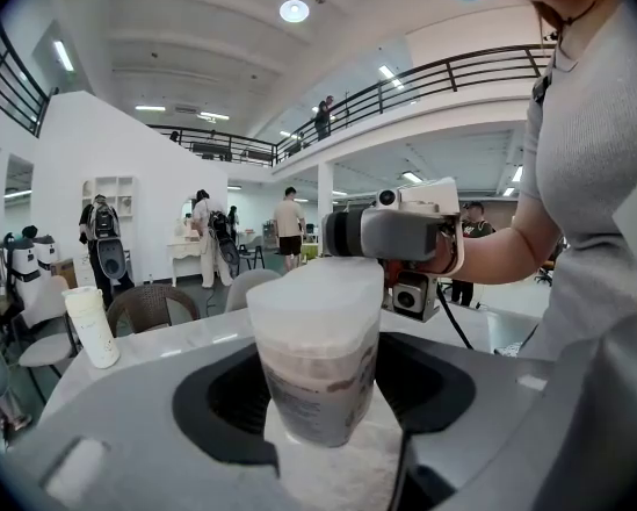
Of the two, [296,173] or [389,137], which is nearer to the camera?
[389,137]

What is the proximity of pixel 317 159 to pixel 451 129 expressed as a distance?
2688mm

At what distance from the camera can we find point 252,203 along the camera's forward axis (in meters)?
5.634

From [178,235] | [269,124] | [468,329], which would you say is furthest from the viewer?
[269,124]

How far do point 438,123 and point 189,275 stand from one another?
4.655 m

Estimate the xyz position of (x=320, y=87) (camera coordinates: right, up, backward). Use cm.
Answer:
(4.0, 557.0, -442.7)

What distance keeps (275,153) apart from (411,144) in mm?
4160

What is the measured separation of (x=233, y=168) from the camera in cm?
428.7

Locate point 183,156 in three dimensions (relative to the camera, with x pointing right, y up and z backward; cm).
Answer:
(-243.9, 176.0, -244.4)

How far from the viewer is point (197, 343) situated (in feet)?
1.273

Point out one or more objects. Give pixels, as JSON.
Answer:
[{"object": "cotton swab container", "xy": [318, 389]}]

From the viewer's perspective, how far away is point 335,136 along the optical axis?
298.5 cm

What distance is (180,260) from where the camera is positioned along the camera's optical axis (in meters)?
2.630

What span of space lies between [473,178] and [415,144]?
3125mm

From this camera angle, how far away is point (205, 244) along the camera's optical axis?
254.6 centimetres

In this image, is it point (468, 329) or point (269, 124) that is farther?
point (269, 124)

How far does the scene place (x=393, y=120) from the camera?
210.5cm

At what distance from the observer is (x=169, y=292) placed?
0.922m
